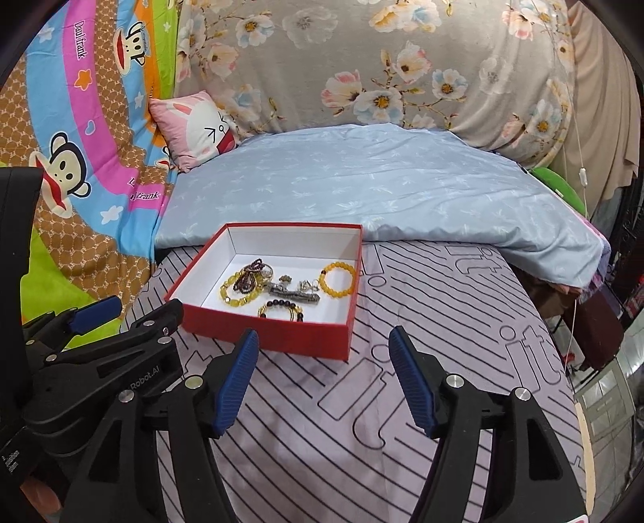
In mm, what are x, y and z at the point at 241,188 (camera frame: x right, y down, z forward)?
(-203, -203, 574)

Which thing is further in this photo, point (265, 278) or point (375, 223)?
point (375, 223)

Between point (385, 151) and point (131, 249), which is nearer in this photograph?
point (131, 249)

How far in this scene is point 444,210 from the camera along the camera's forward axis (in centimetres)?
44.6

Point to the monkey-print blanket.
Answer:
(87, 132)

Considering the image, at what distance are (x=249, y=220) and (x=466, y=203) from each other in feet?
1.50

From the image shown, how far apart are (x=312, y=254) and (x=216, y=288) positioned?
0.16 meters

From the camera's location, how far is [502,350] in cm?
23.9

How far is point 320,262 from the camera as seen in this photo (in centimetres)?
39.6

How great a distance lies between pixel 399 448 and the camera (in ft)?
0.60

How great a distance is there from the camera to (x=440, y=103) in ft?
2.74

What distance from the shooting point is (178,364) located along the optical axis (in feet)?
0.31

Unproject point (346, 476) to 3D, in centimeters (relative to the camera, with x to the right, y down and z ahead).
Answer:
(2.1, 18.7, 16.8)

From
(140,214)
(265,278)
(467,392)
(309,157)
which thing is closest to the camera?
(467,392)

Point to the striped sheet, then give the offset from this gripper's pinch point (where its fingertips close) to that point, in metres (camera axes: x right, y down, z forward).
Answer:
(519, 342), offset (0.255, 0.057, 0.111)

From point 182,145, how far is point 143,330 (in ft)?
3.06

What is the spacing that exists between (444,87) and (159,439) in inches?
52.96

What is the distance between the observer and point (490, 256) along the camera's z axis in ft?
1.26

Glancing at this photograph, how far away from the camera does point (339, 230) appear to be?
36.6cm
